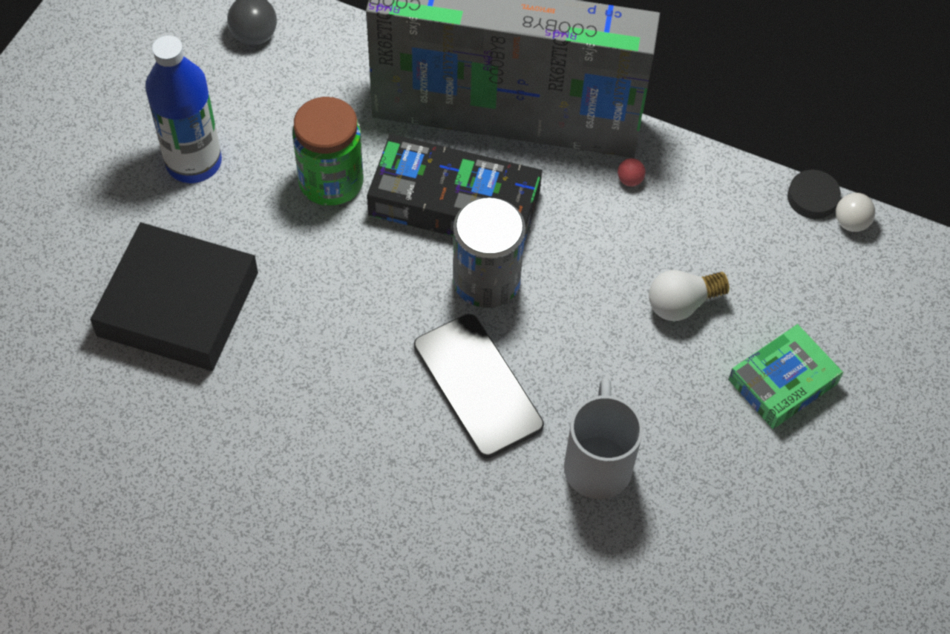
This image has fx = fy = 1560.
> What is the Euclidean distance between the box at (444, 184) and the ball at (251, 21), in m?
It's about 0.3 m.
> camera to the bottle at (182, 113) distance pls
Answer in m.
Approximately 1.6 m.
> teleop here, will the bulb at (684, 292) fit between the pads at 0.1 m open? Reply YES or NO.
YES.
